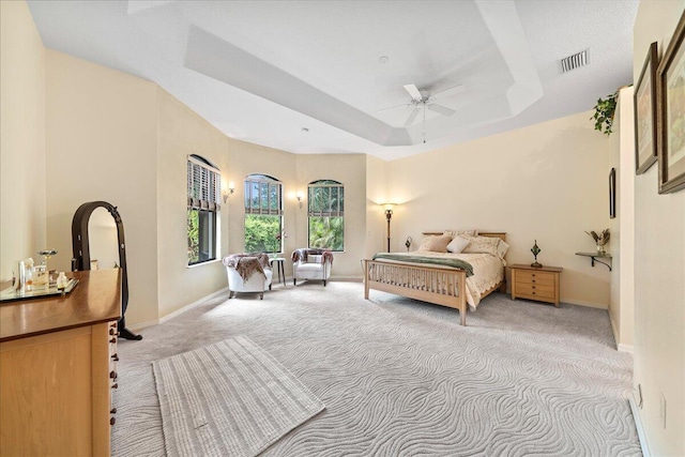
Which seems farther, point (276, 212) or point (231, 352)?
point (276, 212)

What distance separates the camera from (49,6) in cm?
226

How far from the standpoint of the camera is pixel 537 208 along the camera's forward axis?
4.57m

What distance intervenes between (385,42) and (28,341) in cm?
333

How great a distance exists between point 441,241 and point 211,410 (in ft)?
15.1

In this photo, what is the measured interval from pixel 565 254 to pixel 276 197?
18.7ft

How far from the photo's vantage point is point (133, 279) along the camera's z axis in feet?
10.8

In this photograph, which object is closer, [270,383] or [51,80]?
[270,383]

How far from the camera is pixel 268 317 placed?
12.3 ft

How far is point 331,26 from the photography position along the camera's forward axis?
99.3 inches

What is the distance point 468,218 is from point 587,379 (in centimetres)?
363

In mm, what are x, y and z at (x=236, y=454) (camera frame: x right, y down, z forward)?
(-589, 1248, 1460)

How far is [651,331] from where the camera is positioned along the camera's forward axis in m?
1.41

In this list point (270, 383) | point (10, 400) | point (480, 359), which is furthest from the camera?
point (480, 359)

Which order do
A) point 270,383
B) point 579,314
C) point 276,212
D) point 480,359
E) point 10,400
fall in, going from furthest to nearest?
point 276,212
point 579,314
point 480,359
point 270,383
point 10,400

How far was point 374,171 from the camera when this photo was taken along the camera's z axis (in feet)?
21.8

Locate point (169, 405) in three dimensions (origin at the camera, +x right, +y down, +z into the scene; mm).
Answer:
(-1221, 1248, 1866)

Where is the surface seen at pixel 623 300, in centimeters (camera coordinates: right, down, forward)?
(275, 70, 258)

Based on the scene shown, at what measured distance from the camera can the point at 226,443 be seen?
5.02ft

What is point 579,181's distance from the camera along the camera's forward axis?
4164 mm

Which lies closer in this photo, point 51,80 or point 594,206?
point 51,80

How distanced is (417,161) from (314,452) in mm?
5993

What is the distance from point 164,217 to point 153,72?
178 cm
